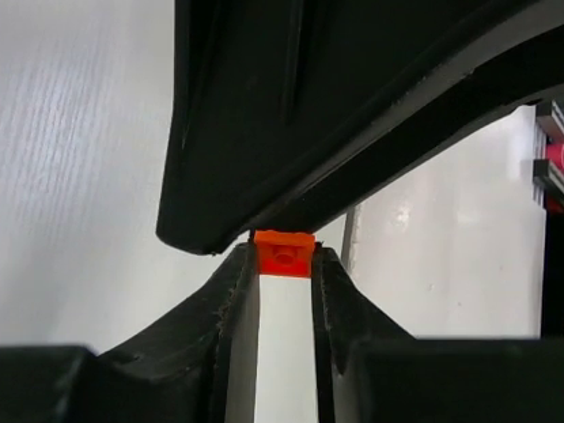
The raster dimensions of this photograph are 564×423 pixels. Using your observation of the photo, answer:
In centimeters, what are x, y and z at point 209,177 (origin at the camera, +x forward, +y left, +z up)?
(10.3, 1.4, 0.7)

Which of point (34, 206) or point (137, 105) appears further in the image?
point (137, 105)

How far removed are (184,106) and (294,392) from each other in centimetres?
31.9

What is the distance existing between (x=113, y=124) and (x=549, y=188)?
0.835 metres

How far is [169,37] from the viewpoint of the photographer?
0.297 meters

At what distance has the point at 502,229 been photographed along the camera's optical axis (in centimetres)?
73.0

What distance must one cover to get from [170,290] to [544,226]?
802 millimetres

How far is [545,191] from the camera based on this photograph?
0.909 meters

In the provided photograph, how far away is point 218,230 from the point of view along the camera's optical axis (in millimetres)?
104

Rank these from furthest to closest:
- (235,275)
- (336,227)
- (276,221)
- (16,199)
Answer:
(336,227)
(16,199)
(276,221)
(235,275)

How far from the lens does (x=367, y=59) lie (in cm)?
9.0

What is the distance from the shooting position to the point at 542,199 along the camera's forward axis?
2.972 feet

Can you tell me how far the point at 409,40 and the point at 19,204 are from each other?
0.672 feet

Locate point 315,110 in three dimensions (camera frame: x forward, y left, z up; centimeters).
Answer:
(9.4, -0.6, 1.8)

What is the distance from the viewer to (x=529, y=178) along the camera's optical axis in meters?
0.845

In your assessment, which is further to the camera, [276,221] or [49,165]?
[49,165]

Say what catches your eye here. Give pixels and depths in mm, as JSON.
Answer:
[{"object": "orange brick", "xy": [283, 255], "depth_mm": 144}]

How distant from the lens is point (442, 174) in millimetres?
570
